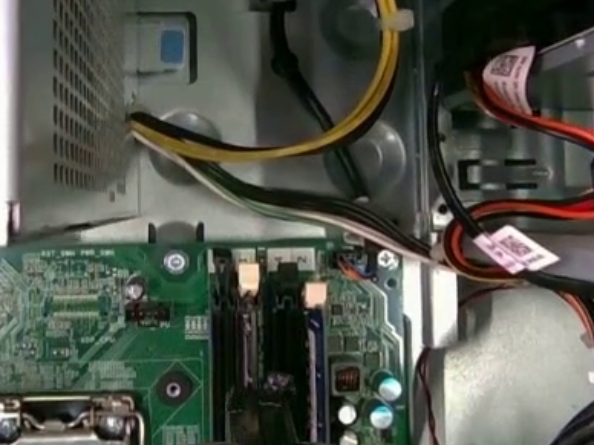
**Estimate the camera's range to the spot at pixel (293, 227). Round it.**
22cm

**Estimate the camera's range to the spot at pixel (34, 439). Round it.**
20cm

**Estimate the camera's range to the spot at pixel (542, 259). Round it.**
14cm

